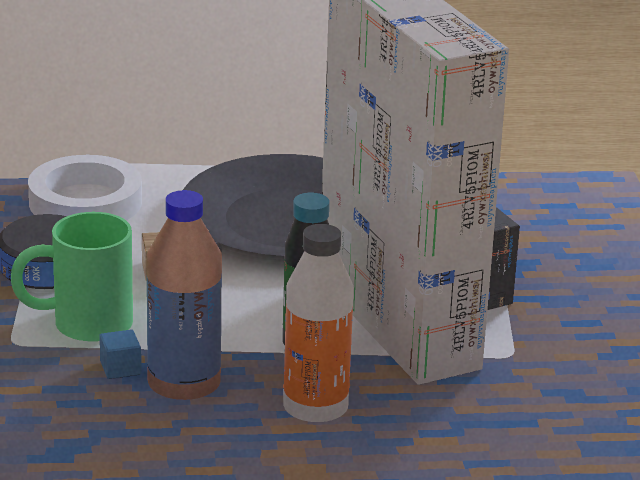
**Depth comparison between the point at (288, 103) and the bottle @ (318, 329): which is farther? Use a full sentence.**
Looking at the point at (288, 103) and the bottle @ (318, 329), the one further back is the point at (288, 103).

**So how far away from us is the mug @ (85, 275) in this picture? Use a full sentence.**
Measured from the camera, the mug @ (85, 275) is 1.73 m away.

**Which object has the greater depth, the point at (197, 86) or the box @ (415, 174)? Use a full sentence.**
Of the point at (197, 86) and the box @ (415, 174), the camera is farther from the point at (197, 86).

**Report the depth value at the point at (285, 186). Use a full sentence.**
The point at (285, 186) has a depth from the camera of 2.02 m.

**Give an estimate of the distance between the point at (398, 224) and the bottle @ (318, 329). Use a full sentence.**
The 3D distance between the point at (398, 224) and the bottle @ (318, 329) comes to 0.13 m.

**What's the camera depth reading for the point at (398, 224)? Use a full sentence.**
The picture puts the point at (398, 224) at a depth of 1.69 m.

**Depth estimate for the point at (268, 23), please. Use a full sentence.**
The distance between the camera and the point at (268, 23) comes out to 3.29 m.

